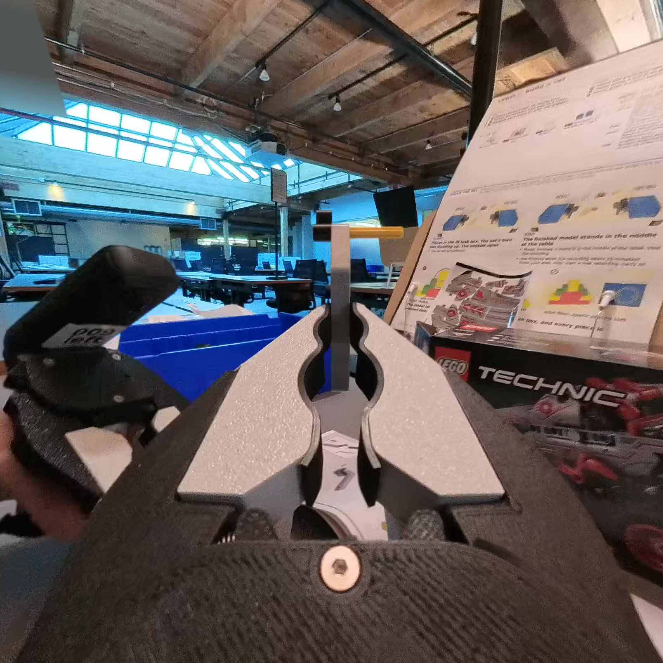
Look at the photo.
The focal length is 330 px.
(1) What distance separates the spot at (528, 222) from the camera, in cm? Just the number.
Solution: 40.4
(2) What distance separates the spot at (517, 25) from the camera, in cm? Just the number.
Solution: 354.0
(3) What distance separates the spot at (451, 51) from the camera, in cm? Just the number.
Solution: 397.2
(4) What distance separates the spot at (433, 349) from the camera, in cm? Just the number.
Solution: 28.4
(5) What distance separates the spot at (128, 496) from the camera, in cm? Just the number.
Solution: 6.4
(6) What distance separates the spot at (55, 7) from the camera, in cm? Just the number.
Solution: 347.5
